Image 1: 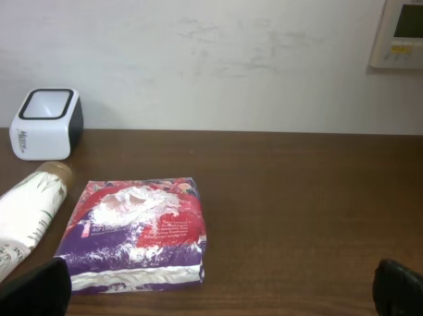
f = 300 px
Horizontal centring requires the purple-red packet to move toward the right.
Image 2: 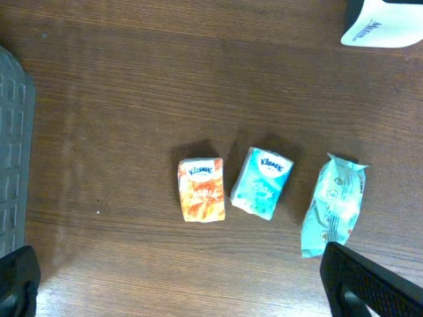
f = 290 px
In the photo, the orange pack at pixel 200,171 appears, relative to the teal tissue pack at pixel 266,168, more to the left.
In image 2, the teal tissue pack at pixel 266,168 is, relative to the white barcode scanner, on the left.
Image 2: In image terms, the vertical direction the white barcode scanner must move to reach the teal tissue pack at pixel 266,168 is down.
